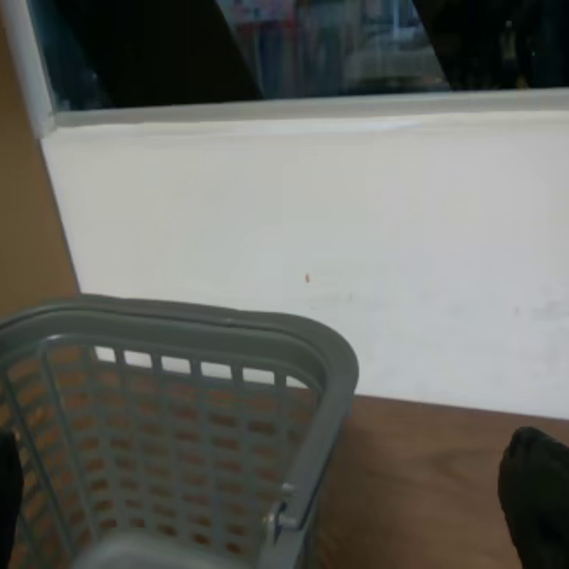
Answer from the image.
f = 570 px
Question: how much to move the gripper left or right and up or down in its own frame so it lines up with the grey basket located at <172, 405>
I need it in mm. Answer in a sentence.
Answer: It's 69 mm left and 232 mm down.

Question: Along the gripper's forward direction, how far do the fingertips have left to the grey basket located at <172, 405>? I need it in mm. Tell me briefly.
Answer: 282 mm in the pointing direction.

